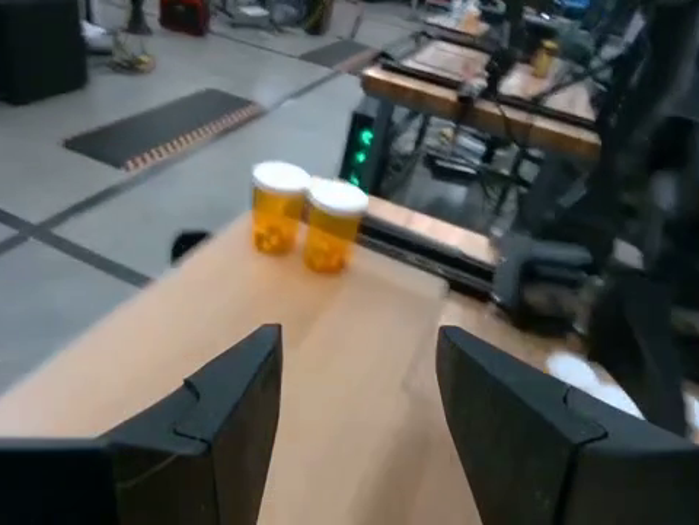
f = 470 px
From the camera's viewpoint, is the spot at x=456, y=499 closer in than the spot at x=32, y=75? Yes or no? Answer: yes
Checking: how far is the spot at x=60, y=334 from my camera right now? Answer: I'd say 1.41 meters.
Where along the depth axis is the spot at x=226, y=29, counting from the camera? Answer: I'd estimate 4.72 meters.
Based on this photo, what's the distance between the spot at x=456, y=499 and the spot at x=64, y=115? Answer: Looks like 3.07 meters.
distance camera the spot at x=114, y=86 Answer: Maybe 3.10 meters.
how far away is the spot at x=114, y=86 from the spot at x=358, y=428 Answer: Best guess: 3.48 meters.
